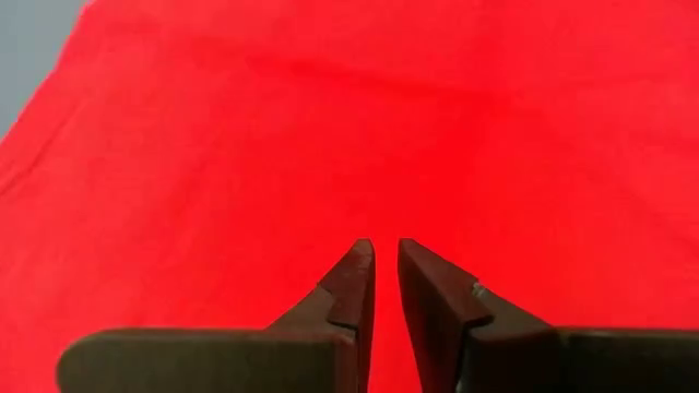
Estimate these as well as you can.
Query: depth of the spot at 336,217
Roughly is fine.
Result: Around 170 millimetres.
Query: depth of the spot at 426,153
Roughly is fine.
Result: Around 180 millimetres.
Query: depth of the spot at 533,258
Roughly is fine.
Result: Around 162 millimetres.
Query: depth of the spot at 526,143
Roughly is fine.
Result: Around 181 millimetres.
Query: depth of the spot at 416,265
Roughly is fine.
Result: Around 86 millimetres.
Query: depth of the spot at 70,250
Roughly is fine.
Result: Around 167 millimetres.
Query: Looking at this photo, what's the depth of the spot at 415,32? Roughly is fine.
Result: Somewhere near 207 millimetres.
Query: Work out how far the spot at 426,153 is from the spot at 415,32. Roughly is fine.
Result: About 79 millimetres, straight-line.
